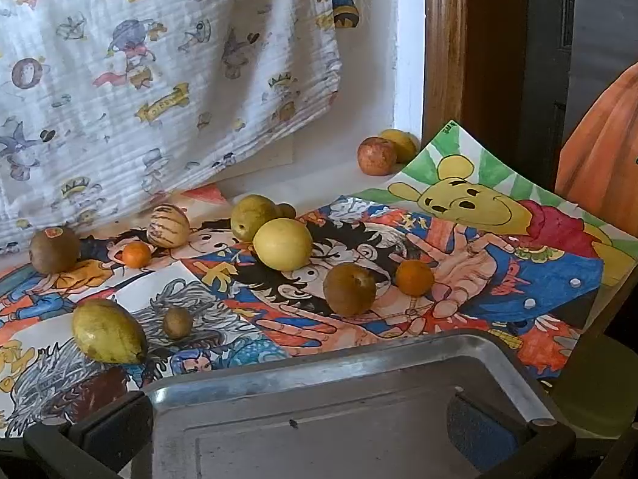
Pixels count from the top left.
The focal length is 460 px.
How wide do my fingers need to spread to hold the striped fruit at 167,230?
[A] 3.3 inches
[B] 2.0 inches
[B]
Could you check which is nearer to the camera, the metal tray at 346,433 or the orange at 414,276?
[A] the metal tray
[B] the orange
[A]
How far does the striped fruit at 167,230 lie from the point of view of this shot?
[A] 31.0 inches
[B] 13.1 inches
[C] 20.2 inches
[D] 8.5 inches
[C]
